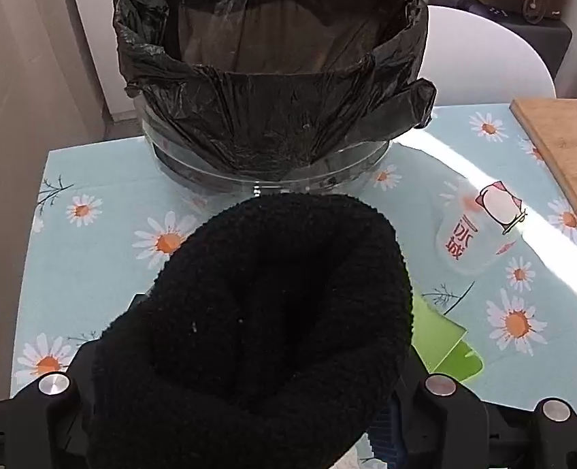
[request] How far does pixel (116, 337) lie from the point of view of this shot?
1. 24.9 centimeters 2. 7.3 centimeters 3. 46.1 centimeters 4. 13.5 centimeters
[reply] 2.
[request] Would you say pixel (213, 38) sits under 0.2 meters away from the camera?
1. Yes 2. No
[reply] 2.
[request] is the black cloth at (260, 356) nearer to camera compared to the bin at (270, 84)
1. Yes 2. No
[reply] 1.
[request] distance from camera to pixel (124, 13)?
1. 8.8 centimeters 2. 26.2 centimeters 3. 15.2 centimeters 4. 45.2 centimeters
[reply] 2.
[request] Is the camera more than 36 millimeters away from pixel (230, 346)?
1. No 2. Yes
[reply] 2.
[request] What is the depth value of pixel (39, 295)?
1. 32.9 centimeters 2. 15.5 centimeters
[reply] 1.
